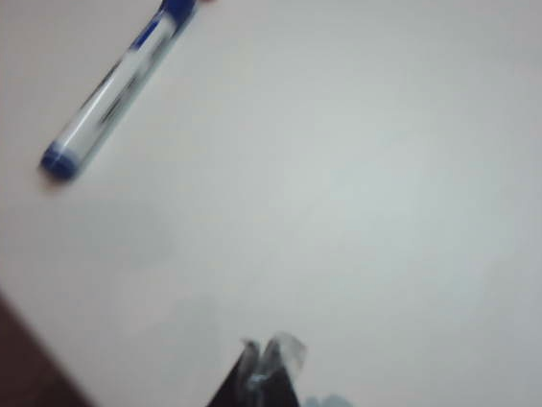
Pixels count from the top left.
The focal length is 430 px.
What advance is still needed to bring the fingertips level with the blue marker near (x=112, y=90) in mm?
~157 millimeters.
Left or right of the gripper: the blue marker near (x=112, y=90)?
Left.
